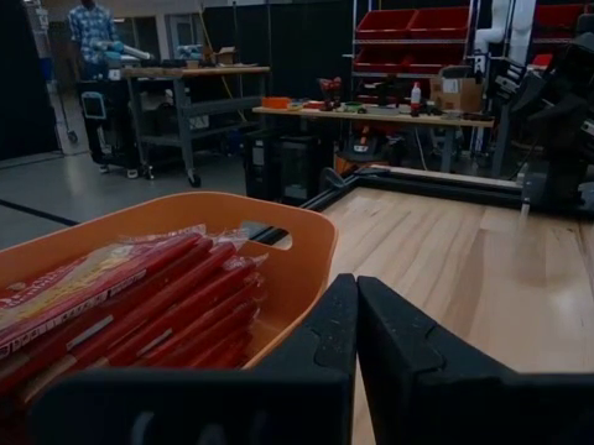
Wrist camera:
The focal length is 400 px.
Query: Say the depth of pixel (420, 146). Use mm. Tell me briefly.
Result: Roughly 3335mm from the viewpoint.
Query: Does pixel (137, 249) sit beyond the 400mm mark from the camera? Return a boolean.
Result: False
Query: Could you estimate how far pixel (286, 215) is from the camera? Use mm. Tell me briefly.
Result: Depth: 361mm.
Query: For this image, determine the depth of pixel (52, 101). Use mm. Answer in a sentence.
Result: It's 4724mm away.
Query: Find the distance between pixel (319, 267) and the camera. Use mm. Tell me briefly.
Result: Close to 340mm.
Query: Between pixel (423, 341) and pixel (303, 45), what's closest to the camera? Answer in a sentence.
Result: Pixel (423, 341) is the nearer one.
